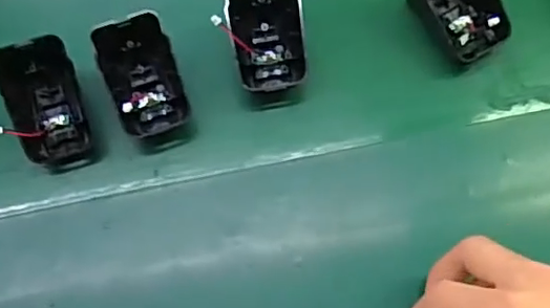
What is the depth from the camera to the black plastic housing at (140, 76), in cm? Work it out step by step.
Edges: (120, 20), (160, 138)
True span across the view ≈ 7.6 cm
Span in pixels = sqrt((160 - 120)^2 + (138 - 20)^2) = 125 px
Focal length ≈ 600 px
Depth = focal length * true span / span in pixels = 600 * 7.6 / 125 = 36.5 cm
